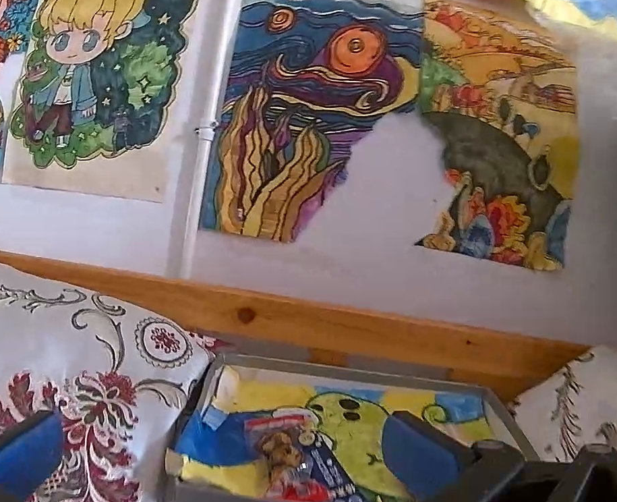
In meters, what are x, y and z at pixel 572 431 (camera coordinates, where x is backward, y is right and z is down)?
(-0.476, 0.302, 0.189)

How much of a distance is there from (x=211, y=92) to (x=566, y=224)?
548 mm

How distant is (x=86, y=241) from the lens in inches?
25.82

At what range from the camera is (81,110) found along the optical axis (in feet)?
2.11

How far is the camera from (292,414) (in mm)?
532

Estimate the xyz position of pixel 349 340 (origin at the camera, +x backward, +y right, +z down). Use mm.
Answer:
(-610, 52, 109)

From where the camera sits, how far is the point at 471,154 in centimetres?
67.2

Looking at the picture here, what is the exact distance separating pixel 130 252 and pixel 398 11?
0.52m

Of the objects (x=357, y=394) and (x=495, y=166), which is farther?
(x=495, y=166)

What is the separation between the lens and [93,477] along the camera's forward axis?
1.138ft

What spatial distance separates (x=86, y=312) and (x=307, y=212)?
0.32 meters

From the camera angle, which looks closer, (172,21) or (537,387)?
(537,387)

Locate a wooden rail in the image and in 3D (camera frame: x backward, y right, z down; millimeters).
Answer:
(354, 328), at (-609, 57, 95)

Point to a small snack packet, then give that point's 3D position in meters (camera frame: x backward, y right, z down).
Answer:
(290,459), at (-0.431, -0.012, 0.191)

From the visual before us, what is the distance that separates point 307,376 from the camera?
603 mm

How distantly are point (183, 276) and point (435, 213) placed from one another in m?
0.36

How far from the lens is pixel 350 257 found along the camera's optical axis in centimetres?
67.5

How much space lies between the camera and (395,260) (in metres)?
0.68

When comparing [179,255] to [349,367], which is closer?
[349,367]
